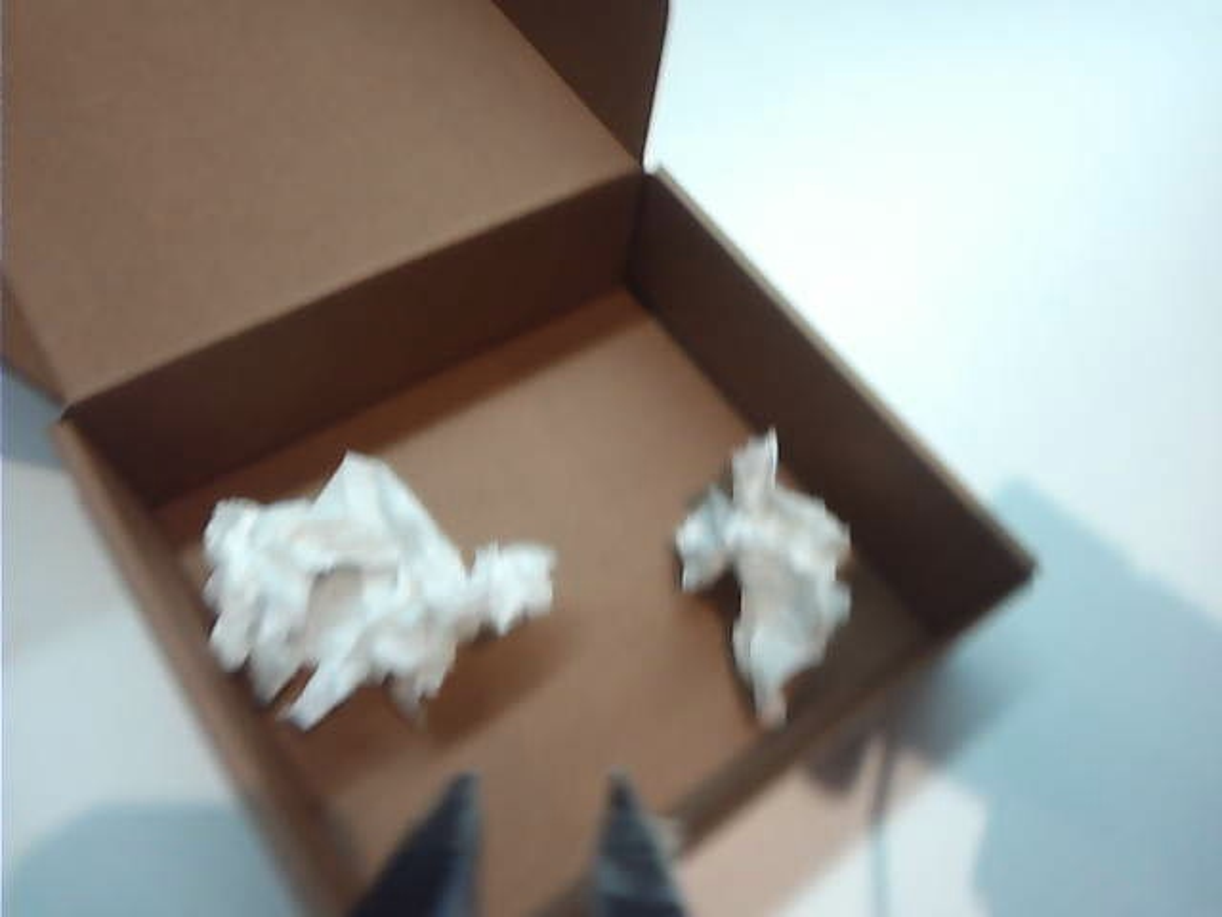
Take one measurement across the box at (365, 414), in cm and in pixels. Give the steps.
Real size ≈ 20.4 cm
Edge pixels: (117, 560), (704, 217)
Apparent size = √((704 - 117)² + (560 - 217)²) = 680 px
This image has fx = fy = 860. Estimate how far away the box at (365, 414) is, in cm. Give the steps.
Depth = focal length · real size / apparent size = 860 · 20.4 / 680 = 25.8 cm
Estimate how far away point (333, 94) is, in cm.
30.3
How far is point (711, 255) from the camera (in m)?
0.30
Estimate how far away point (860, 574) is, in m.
0.30
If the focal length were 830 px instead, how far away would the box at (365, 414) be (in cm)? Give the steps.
Depth = focal length · real size / apparent size = 830 · 20.4 / 680 = 24.9 cm
